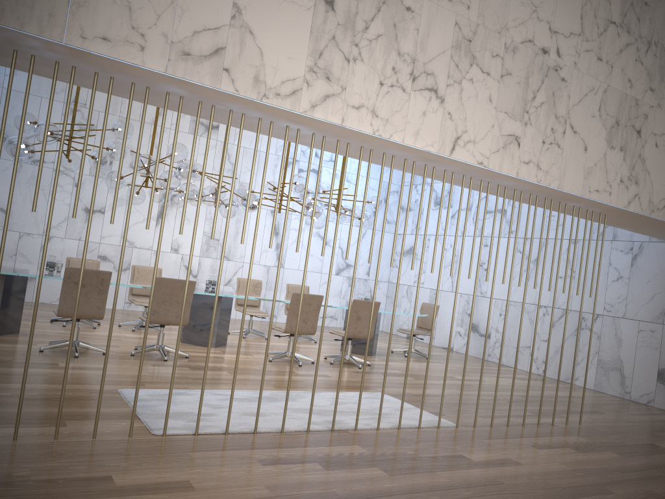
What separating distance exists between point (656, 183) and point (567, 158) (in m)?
1.61

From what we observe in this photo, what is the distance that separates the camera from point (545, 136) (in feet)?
18.8

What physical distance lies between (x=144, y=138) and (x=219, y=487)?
939cm

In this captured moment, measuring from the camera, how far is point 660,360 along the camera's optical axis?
8.67 metres

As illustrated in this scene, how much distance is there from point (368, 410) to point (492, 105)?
3197 millimetres

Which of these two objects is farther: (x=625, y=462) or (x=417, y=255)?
(x=417, y=255)

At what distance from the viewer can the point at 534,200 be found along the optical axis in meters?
6.73

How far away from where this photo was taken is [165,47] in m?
3.80

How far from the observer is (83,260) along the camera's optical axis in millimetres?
3850

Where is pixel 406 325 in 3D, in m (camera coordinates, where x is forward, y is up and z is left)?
(13.89, -1.84, -1.78)

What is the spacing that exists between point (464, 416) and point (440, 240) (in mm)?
7423

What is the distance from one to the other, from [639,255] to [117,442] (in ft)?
27.4

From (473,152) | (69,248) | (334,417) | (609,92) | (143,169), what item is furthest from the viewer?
(69,248)

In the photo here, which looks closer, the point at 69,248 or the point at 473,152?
the point at 473,152

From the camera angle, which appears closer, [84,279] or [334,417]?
[334,417]

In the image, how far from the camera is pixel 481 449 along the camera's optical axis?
5.02 m

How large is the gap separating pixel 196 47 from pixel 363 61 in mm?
1363

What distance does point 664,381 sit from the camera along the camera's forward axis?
8583 millimetres

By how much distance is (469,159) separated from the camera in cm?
522

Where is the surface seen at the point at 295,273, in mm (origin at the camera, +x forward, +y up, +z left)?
(13344, -549, 865)

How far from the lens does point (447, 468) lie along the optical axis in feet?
14.3

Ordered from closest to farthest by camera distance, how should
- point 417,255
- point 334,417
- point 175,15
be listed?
point 175,15 < point 334,417 < point 417,255

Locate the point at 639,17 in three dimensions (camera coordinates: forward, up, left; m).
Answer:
(6.43, 2.59, -3.44)
